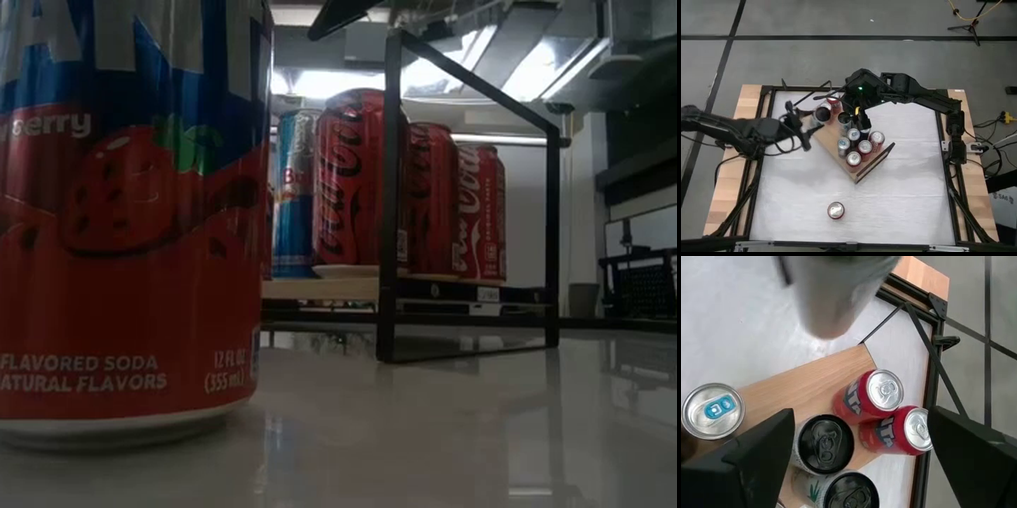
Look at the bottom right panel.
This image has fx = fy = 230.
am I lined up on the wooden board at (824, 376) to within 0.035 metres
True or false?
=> False
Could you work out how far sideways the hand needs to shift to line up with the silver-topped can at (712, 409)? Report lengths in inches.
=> 4.9 inches left
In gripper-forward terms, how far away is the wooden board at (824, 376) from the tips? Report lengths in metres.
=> 0.275 metres
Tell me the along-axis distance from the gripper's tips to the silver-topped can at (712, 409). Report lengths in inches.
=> 3.4 inches
